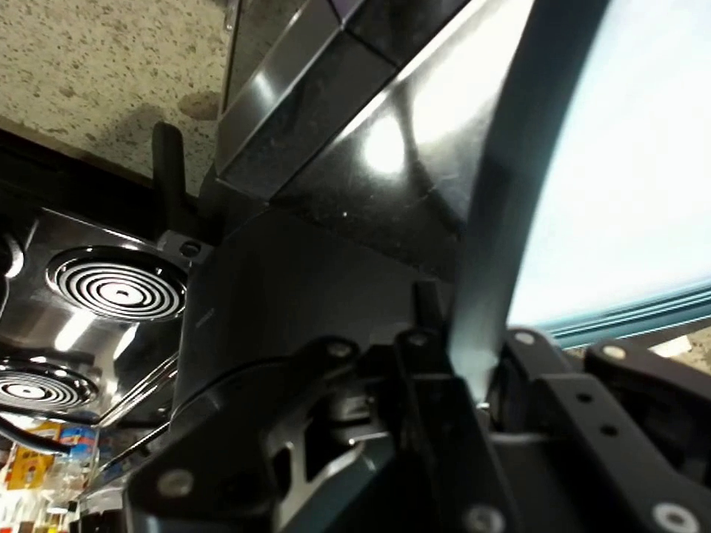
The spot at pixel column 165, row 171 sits 49 centimetres from the camera.
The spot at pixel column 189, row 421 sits 43 centimetres from the camera.
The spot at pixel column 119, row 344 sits 87 centimetres from the camera.
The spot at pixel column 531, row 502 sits 8 centimetres from the camera.
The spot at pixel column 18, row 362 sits 91 centimetres from the camera.
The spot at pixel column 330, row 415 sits 12 centimetres from the camera.
